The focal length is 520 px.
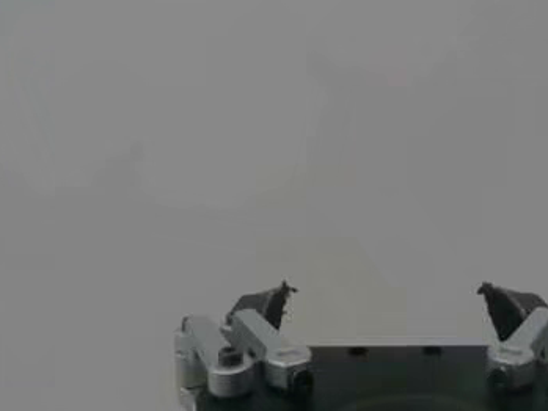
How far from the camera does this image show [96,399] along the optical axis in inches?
26.21

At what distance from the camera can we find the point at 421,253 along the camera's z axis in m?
0.565

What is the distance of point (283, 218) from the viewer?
0.595 meters

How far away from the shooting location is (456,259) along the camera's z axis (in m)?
0.557

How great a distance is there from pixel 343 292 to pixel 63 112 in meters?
0.384

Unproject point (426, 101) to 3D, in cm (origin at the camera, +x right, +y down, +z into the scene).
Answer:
(16.9, -11.5, 54.9)

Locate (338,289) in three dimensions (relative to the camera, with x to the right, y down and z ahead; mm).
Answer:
(75, 95, 589)

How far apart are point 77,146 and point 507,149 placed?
1.614 ft

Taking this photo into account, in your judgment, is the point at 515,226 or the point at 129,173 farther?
the point at 129,173

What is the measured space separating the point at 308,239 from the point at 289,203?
0.151ft

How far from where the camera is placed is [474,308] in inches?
22.07

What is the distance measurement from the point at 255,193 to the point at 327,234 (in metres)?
0.094

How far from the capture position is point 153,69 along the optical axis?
611 mm

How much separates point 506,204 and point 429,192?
0.283 feet

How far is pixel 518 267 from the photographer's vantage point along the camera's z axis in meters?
0.542

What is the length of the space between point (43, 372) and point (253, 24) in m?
0.482

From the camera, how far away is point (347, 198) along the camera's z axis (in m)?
0.577

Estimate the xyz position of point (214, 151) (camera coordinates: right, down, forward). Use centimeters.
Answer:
(-6.5, -6.2, 60.5)

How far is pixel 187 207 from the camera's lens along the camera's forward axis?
61.9cm

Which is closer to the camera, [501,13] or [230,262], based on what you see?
[501,13]
